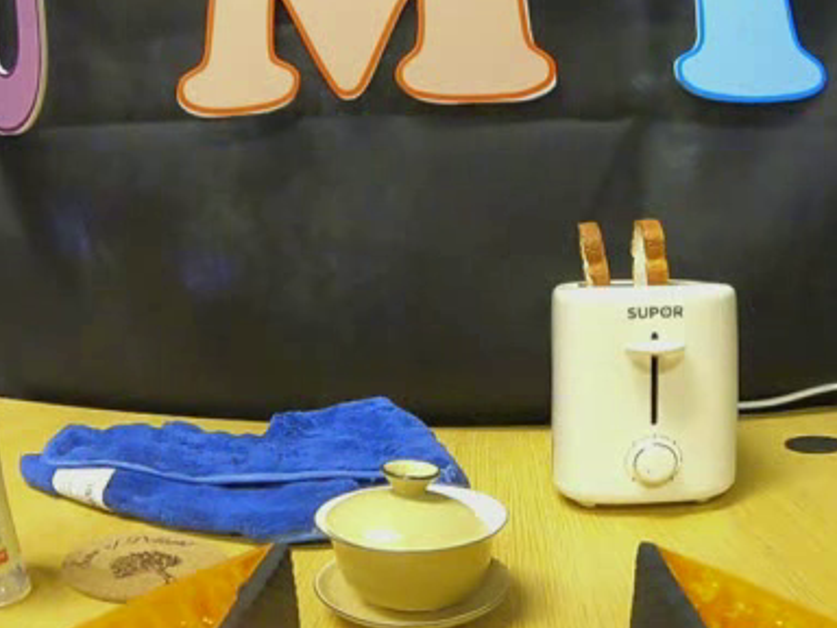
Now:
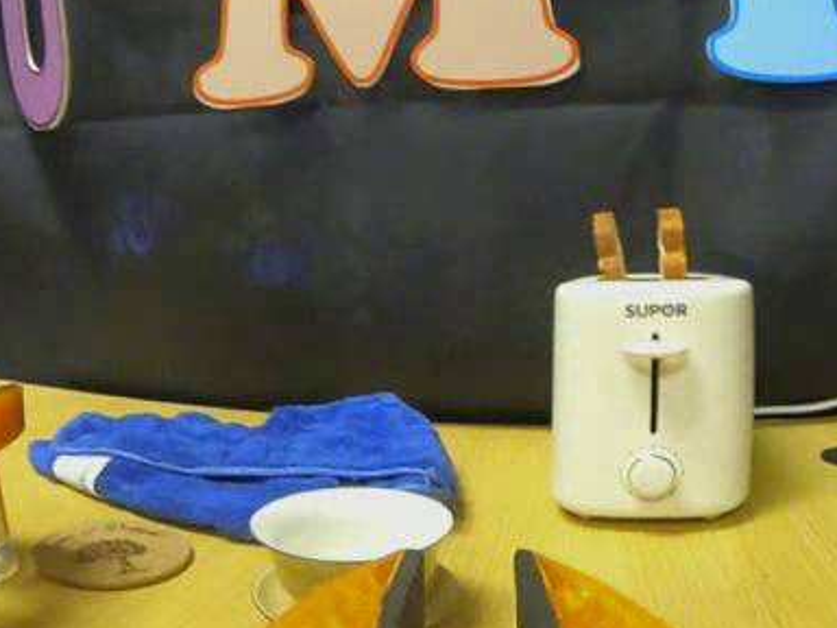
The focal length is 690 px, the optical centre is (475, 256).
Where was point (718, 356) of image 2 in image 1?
[710, 353]
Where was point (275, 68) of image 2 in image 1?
[261, 78]
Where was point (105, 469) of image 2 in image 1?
[111, 482]
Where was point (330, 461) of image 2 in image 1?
[344, 463]
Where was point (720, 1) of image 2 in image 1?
[687, 23]
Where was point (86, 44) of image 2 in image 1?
[60, 48]
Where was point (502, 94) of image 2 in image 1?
[482, 109]
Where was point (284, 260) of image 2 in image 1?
[263, 268]
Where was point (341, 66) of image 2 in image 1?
[326, 77]
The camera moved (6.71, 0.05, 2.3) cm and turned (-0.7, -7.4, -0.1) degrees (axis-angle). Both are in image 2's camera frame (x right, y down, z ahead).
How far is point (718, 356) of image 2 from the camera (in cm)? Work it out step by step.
Same point in image 1: (710, 353)
Lens distortion: too large to triangulate
Depth by eye ≈ 39.1 cm
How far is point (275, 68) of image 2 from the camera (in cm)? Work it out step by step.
Same point in image 1: (261, 78)
Lens distortion: too large to triangulate
Depth by eye ≈ 64.9 cm
